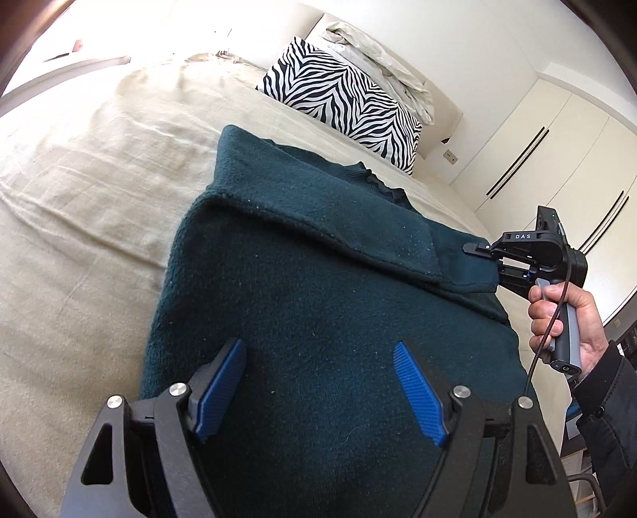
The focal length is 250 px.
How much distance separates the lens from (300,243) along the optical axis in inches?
6.78

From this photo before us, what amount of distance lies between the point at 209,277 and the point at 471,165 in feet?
8.514

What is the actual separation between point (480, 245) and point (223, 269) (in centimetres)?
33.3

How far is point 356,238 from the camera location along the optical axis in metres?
0.203

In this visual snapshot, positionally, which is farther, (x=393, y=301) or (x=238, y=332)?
(x=393, y=301)

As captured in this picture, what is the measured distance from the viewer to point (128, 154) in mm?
134

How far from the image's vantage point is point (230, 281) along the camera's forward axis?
0.126 m

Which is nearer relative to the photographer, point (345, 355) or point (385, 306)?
point (345, 355)

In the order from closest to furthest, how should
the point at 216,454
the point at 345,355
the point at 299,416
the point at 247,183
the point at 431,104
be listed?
1. the point at 216,454
2. the point at 299,416
3. the point at 345,355
4. the point at 247,183
5. the point at 431,104

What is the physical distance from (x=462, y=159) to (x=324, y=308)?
8.154 feet

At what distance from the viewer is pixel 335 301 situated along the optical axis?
15.9cm

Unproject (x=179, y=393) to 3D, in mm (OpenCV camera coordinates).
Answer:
(-46, 40, 64)

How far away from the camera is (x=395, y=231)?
25.1 cm

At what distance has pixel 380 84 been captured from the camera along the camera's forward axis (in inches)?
28.72

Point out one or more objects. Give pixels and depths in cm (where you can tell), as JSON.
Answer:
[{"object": "wide bed", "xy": [80, 191]}, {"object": "dark teal sweater", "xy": [319, 319], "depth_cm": 14.4}, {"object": "zebra pillow", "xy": [342, 96], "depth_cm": 64.0}]

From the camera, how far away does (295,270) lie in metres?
0.156

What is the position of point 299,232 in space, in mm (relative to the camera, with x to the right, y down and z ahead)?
(-13, -28, 174)

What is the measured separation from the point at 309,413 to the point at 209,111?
374 mm
